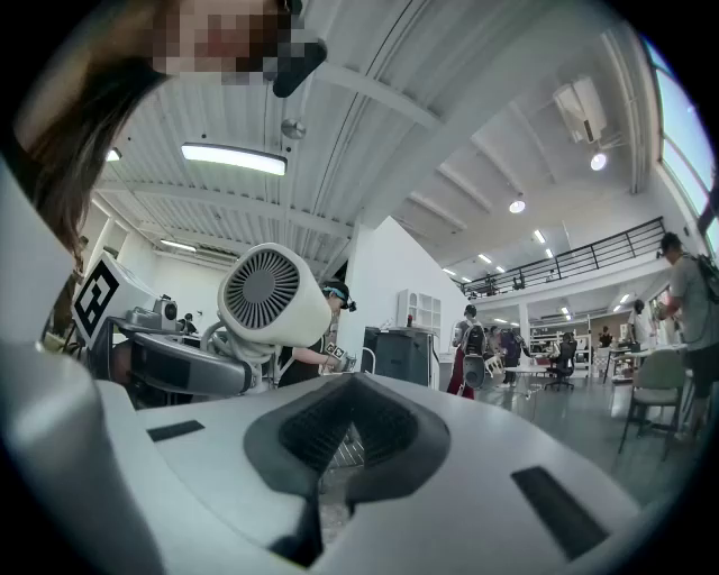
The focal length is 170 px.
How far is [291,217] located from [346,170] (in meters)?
1.11

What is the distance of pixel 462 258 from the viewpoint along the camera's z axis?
22.004 feet

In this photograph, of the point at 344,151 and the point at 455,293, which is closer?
the point at 344,151

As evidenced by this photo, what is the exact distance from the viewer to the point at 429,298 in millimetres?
3253

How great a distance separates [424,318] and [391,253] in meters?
1.44

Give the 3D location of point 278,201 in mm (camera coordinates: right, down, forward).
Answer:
(-1146, -1272, 2139)

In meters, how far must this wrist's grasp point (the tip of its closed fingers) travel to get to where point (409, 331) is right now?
1.64

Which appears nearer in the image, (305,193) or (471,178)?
(305,193)

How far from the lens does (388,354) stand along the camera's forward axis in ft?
5.39

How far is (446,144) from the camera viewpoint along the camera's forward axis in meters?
0.96

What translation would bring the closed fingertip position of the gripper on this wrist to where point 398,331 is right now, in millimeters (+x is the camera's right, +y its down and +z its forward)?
(407, 364, 1513)

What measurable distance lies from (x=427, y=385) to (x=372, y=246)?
5.732ft

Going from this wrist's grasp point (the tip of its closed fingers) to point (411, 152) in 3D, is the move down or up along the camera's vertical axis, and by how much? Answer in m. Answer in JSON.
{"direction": "up", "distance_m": 1.240}

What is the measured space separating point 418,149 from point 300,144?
1.11 metres

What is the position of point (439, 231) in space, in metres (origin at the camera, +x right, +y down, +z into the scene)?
(3.575, -2.529, 6.732)

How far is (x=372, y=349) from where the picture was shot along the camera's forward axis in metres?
1.94

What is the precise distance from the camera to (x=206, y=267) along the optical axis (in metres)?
3.73

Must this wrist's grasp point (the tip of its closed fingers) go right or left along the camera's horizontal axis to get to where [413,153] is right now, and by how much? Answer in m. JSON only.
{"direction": "right", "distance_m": 0.485}

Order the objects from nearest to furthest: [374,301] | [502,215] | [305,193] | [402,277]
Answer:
[305,193] < [374,301] < [402,277] < [502,215]

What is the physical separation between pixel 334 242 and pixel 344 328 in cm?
181.4

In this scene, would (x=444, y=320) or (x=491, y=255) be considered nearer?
(x=444, y=320)

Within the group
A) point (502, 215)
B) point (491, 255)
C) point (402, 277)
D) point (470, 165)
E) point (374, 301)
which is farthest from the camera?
point (491, 255)

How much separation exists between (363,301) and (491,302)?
5662 millimetres

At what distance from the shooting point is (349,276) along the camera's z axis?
205.7 cm

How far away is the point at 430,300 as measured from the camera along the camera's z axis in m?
3.26

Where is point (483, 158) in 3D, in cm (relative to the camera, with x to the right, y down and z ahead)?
(373.4, -389.3, 356.1)

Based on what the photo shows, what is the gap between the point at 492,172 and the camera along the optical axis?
384.5cm
